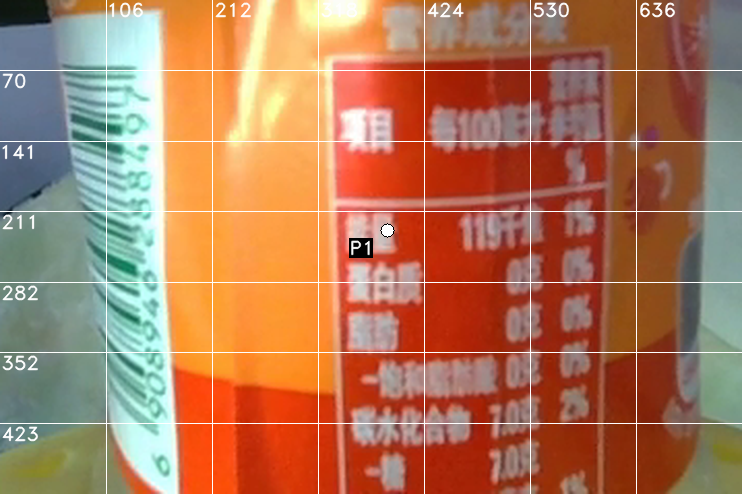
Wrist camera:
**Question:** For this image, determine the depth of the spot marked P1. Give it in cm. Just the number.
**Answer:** 5.5

